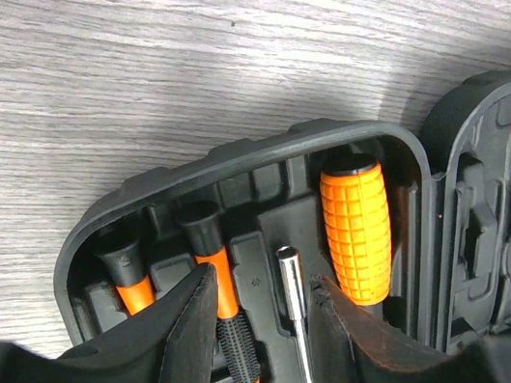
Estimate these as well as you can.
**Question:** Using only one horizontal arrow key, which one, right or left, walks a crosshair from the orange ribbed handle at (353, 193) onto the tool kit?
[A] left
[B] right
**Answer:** B

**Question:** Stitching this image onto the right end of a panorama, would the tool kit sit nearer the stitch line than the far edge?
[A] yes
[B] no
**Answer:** B

